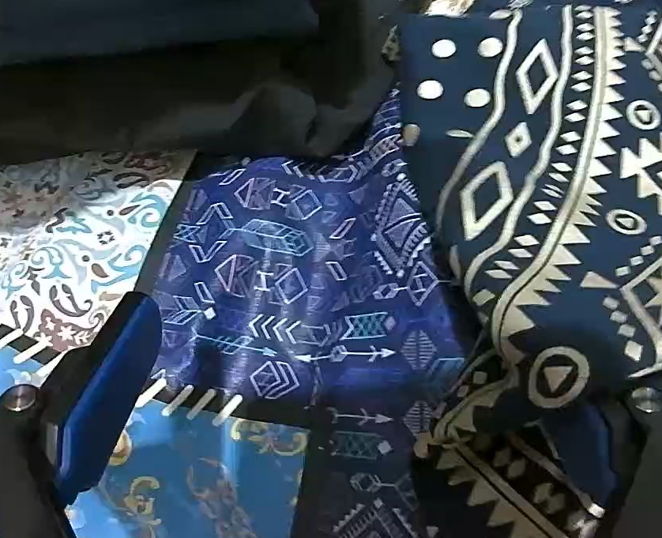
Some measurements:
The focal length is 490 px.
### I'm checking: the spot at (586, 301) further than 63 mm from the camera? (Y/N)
Y

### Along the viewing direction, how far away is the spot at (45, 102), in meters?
About 0.156 m

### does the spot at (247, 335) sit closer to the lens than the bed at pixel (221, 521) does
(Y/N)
N

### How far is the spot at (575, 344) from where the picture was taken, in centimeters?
About 9.3 cm

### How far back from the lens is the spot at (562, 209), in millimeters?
About 124 mm

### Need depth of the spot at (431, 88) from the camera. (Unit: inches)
About 5.8 in

